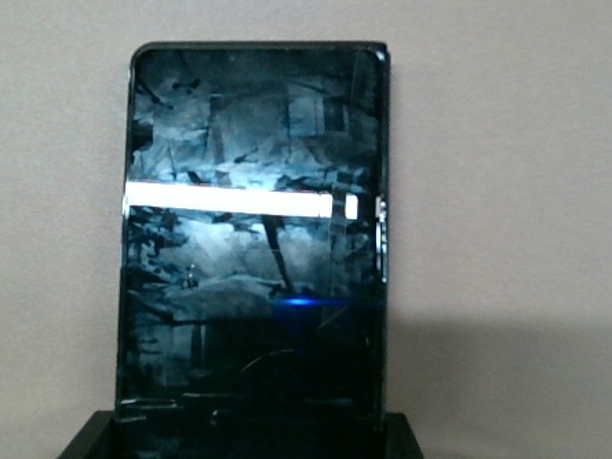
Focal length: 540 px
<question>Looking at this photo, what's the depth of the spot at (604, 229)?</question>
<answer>The z-distance from the camera to the spot at (604, 229) is 15.6 centimeters.</answer>
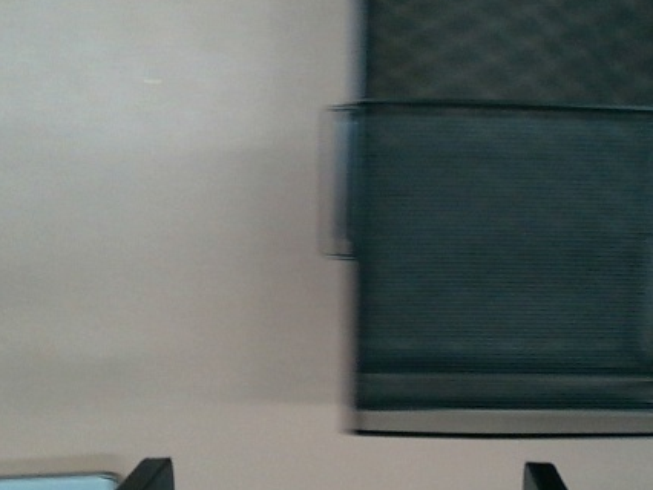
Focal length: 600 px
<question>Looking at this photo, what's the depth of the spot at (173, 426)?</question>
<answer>The z-distance from the camera to the spot at (173, 426) is 53.4 centimeters.</answer>
